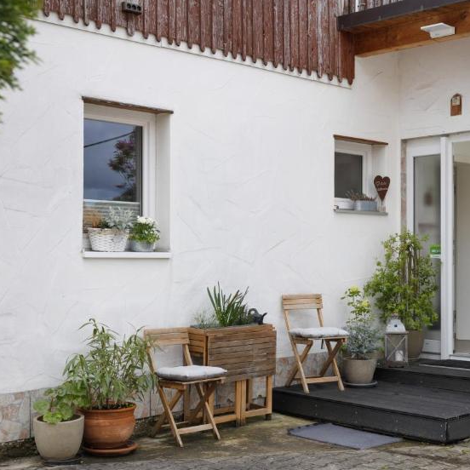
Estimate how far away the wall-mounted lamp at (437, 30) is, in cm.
686.7
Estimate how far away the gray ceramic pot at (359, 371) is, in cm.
723.8
